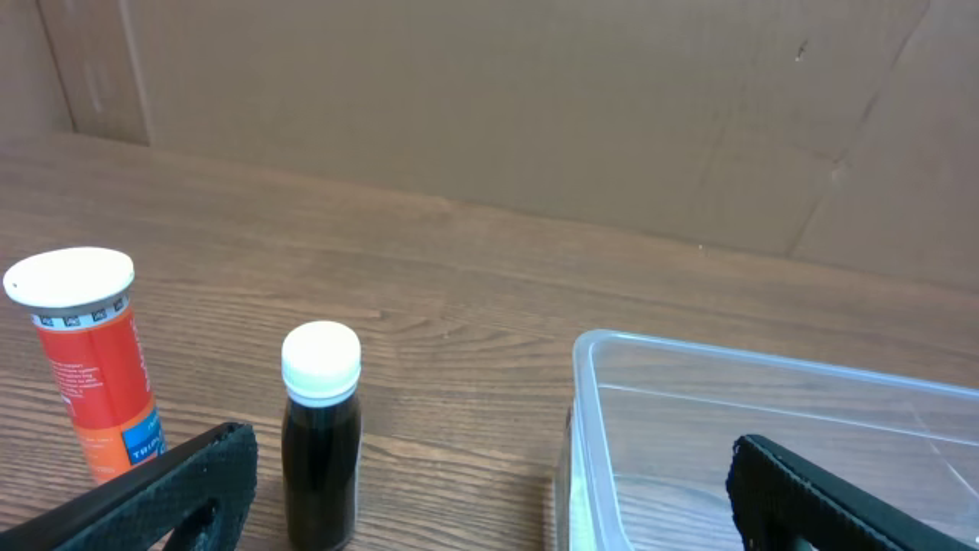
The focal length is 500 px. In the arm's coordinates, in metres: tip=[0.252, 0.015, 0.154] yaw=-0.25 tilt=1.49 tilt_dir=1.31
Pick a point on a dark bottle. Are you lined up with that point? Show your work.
Dark bottle: pixel (318, 433)
Going straight down, the gripper lands: below the picture
Gap right in the picture ≈ -0.051 m
Gap up in the picture ≈ 0.067 m
Picture right, in the arm's axes = (cos(yaw), sin(yaw)) = (cos(-0.25), sin(-0.25)) = (0.969, -0.247)
Picture up, in the arm's axes = (-sin(yaw), cos(yaw)) = (0.247, 0.969)
Move = gap right × picture right + gap up × picture up = -0.051 × (0.969, -0.247) + 0.067 × (0.247, 0.969) = (-0.033, 0.078) m
Target = tip + move = (0.252, 0.015) + (-0.033, 0.078) = (0.219, 0.093) m
Distance to move = √((-0.033)² + 0.078²) = 0.085 m
Lined up (within 0.02 m)? 0.085 ≥ 0.02, so no
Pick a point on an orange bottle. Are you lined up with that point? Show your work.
Orange bottle: pixel (92, 360)
Going straight down, the gripper lands: below the picture
Gap right in the picture ≈ -0.128 m
Gap up in the picture ≈ 0.065 m
Picture right, in the arm's axes = (cos(yaw), sin(yaw)) = (cos(-0.25), sin(-0.25)) = (0.969, -0.247)
Picture up, in the arm's axes = (-sin(yaw), cos(yaw)) = (0.247, 0.969)
Move = gap right × picture right + gap up × picture up = -0.128 × (0.969, -0.247) + 0.065 × (0.247, 0.969) = (-0.108, 0.095) m
Target = tip + move = (0.252, 0.015) + (-0.108, 0.095) = (0.144, 0.110) m
Distance to move = √((-0.108)² + 0.095²) = 0.144 m
Lined up (within 0.02 m)? 0.144 ≥ 0.02, so no
